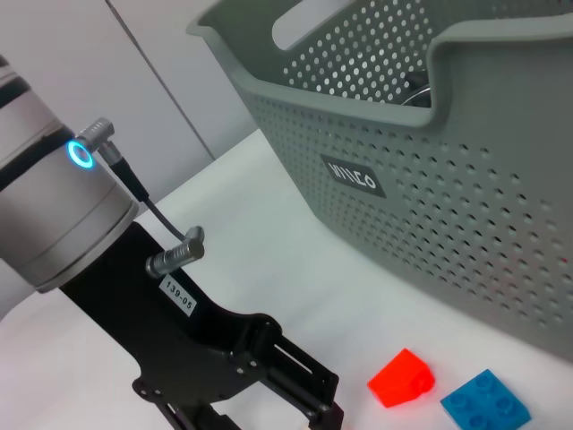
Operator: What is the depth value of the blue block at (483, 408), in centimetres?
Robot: 27.0cm.
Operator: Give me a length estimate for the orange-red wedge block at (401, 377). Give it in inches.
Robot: 1.3in.
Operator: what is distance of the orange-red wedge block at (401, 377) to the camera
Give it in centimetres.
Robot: 29.7cm.
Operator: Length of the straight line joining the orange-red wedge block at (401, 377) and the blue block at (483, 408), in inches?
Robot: 1.8in.
